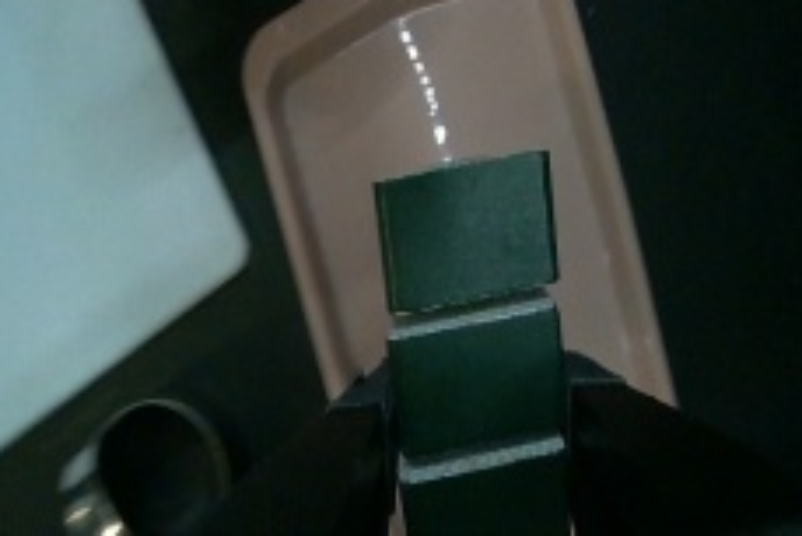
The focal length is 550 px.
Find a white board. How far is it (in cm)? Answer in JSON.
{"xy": [68, 117], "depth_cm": 23.3}
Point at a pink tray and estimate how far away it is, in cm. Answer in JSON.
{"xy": [376, 47], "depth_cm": 24.9}
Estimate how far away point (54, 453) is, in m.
0.24
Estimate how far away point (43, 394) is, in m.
0.24
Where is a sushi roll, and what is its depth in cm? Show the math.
Position in the image: (471, 243)
Opposite edges: (397, 423), (561, 409)
Apparent size = √((561 - 397)² + (423 - 409)²) = 165 px
Physical size ≈ 2.9 cm
Distance = focal length × physical size / apparent size = 550 × 2.9 / 165 = 9.7 cm
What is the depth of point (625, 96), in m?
0.27
